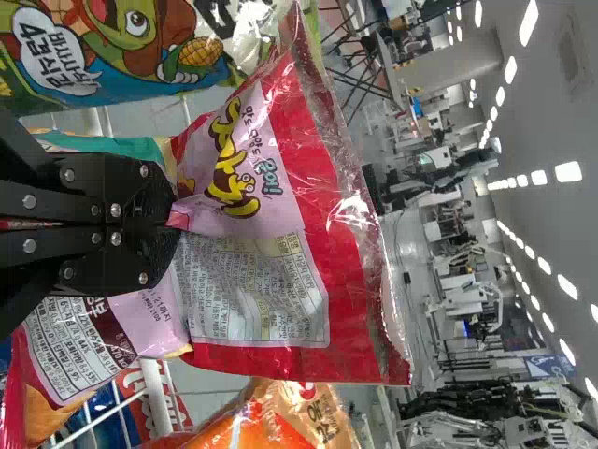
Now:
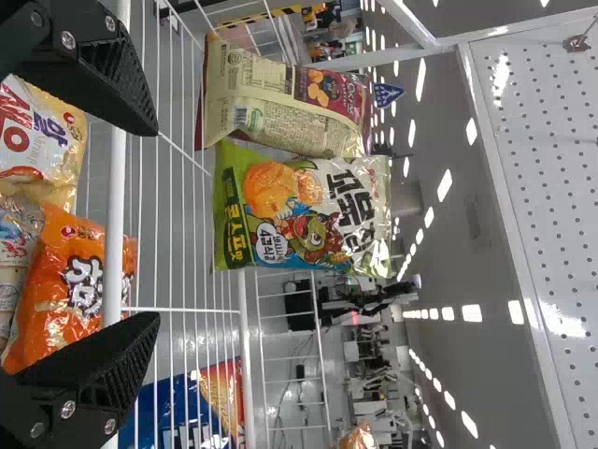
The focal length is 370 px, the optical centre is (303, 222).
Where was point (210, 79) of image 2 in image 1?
out of view
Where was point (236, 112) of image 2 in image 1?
out of view
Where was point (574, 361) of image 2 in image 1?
out of view
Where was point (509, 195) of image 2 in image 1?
out of view
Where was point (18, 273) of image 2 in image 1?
out of view
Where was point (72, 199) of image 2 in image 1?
out of view
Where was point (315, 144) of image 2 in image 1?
out of view
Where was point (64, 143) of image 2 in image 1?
out of view
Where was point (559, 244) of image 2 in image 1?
out of view
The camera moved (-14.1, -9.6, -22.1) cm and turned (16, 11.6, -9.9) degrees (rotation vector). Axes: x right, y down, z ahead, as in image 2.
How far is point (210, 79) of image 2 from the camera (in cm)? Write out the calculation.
Same point in image 1: out of view, so can't triangulate
Depth ≈ 45.8 cm
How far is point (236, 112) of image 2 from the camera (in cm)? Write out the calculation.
Same point in image 1: out of view, so can't triangulate
Depth ≈ 43.6 cm
